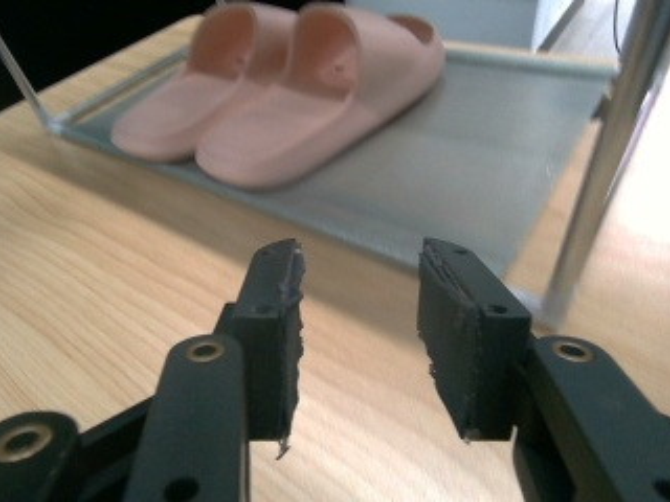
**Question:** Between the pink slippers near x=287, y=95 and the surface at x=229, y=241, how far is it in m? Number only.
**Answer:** 0.138

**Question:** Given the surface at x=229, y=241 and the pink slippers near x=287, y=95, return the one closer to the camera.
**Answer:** surface at x=229, y=241

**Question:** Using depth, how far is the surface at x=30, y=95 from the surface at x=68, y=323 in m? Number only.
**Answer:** 0.279

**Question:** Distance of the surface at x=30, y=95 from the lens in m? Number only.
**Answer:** 0.421

